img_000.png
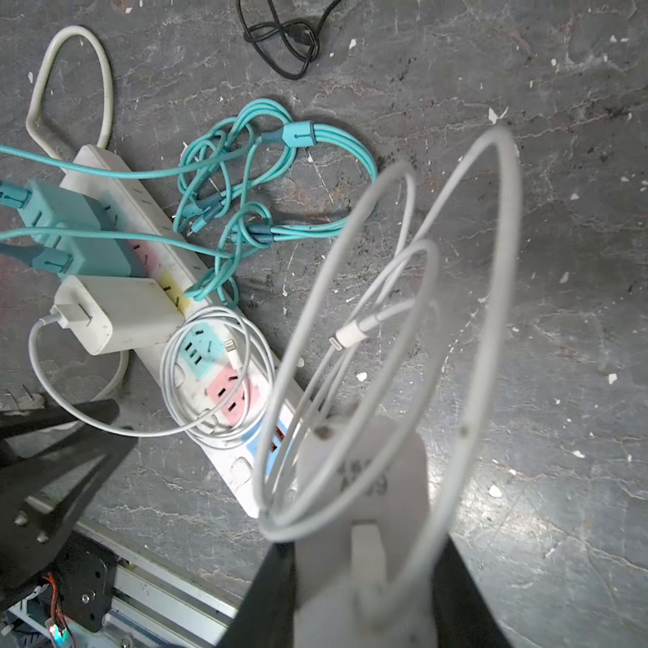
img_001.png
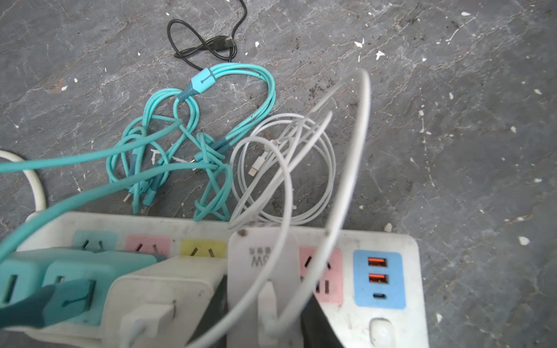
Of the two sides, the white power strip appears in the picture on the right.
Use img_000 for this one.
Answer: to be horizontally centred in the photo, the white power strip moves right.
